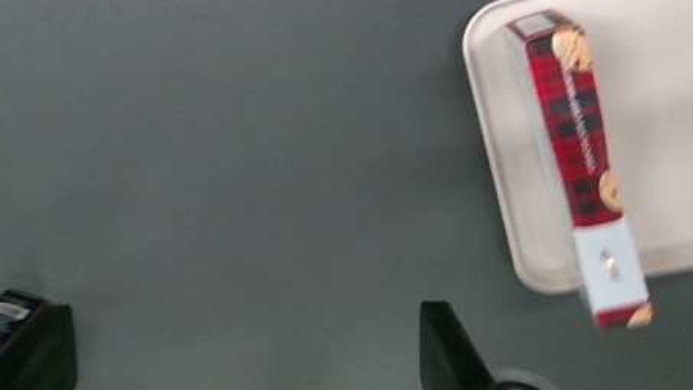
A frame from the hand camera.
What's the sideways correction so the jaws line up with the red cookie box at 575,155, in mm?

204 to the right

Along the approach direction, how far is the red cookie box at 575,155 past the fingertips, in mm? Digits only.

225

